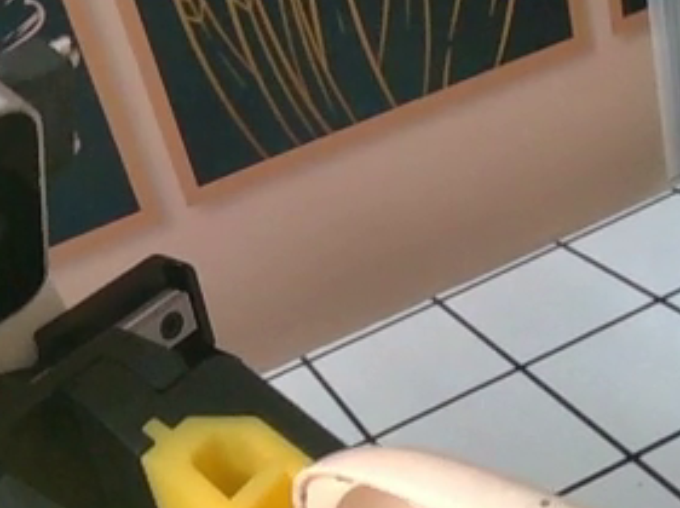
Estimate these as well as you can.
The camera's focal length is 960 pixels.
(1) How far does pixel (136, 342) lie from the point of view of this shot?
Solution: about 0.168 metres
(2) please estimate depth for pixel (509, 489)
Solution: about 0.116 metres
(3) Along the viewing direction, how far away is pixel (373, 434)?
Solution: about 0.557 metres
(4) Please identify which of pixel (127, 402) and pixel (451, 107) is nearest the camera.
Solution: pixel (127, 402)
(5) Depth of pixel (248, 322) from the viewer?
Solution: about 0.702 metres
